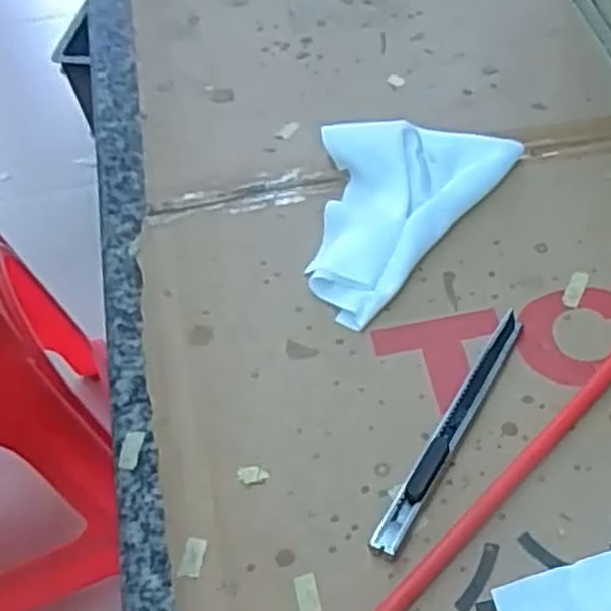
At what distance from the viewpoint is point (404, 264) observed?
0.36 meters

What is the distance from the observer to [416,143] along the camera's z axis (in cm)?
40.3

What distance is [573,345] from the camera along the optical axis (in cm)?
32.9

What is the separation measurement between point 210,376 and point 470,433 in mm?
115

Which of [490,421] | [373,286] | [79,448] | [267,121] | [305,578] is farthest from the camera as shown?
[79,448]

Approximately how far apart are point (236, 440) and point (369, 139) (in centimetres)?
17.3

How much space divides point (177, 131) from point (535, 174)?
0.640ft

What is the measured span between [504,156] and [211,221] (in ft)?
0.49

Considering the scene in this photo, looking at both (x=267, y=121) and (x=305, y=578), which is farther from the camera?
(x=267, y=121)

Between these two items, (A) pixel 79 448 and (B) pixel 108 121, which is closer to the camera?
(B) pixel 108 121

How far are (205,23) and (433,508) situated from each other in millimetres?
365

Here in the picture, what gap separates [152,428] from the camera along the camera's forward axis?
342 mm

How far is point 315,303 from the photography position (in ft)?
1.18

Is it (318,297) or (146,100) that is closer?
(318,297)

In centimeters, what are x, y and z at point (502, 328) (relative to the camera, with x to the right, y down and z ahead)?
(8.6, 1.0, 33.5)

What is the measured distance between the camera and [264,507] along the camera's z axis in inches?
11.75

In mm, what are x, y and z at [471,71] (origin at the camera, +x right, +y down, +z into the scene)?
(98, -133, 466)

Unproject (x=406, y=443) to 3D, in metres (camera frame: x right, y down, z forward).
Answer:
(0.040, 0.055, 0.308)

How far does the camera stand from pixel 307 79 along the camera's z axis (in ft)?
1.58

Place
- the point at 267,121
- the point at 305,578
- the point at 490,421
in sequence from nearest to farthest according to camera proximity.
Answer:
the point at 305,578, the point at 490,421, the point at 267,121

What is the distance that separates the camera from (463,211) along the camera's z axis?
38.1cm

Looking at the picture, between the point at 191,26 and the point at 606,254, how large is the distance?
30.5 centimetres

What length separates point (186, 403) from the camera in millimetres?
337
